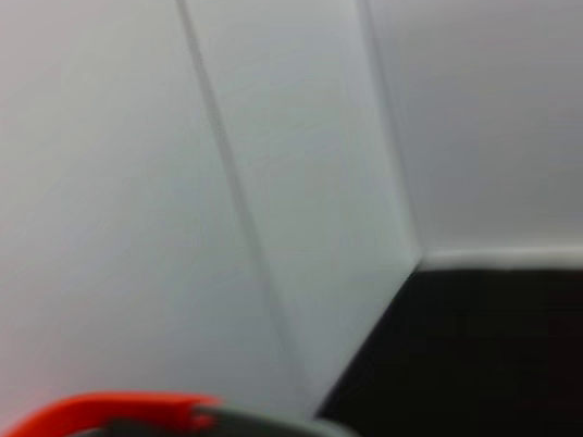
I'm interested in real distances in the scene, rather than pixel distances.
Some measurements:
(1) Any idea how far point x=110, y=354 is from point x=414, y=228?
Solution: Measured in 3D, the distance from point x=110, y=354 to point x=414, y=228 is 22.1 inches.
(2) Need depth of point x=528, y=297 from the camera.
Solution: The camera is separated from point x=528, y=297 by 32.5 inches.
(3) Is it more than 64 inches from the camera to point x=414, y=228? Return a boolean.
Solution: false
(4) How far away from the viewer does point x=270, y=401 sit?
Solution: The picture puts point x=270, y=401 at a depth of 25.6 inches.
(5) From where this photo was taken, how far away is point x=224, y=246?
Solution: From the viewpoint of this photo, point x=224, y=246 is 23.7 inches away.
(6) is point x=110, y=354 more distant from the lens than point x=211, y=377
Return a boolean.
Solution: false
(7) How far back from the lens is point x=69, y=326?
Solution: Along the camera's viewing axis, point x=69, y=326 is 17.8 inches out.
